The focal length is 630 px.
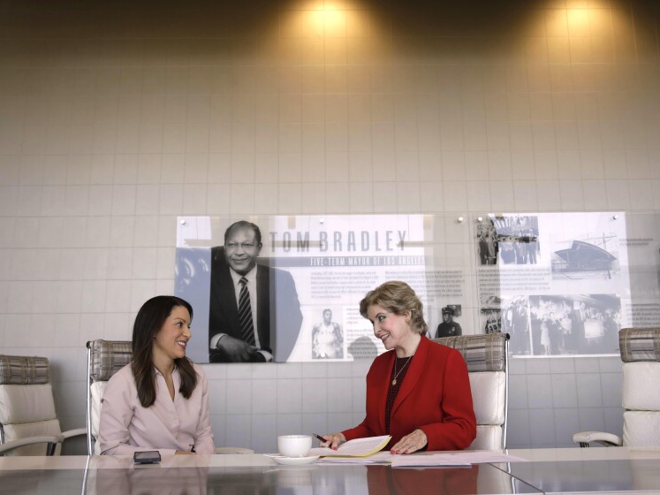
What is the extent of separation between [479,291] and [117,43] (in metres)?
2.85

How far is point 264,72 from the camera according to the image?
13.5 feet

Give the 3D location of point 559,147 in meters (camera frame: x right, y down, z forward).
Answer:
(1.48, -0.65, 4.04)

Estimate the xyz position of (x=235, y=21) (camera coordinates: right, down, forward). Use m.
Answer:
(-0.63, -1.50, 4.20)

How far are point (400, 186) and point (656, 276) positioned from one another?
65.7 inches

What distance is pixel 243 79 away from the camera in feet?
13.5

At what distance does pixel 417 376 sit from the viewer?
2247mm

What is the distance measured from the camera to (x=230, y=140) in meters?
4.04

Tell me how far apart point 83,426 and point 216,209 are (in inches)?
58.5

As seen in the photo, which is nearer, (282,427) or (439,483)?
(439,483)

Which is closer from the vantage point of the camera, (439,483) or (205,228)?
(439,483)

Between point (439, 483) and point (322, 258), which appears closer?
point (439, 483)

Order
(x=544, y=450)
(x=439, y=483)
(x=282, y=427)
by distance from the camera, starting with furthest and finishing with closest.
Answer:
(x=282, y=427) > (x=544, y=450) > (x=439, y=483)

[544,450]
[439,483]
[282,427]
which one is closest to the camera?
[439,483]

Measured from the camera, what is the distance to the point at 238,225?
3.91m

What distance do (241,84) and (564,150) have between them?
2.13 m

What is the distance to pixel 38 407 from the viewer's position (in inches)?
128

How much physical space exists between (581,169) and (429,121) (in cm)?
102

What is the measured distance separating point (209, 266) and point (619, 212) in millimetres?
2587

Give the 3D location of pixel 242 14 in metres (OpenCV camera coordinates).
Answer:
(-0.58, -1.55, 4.21)

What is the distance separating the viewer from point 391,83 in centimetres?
412

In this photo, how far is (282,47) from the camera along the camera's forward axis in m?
4.16

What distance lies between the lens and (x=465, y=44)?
418 cm
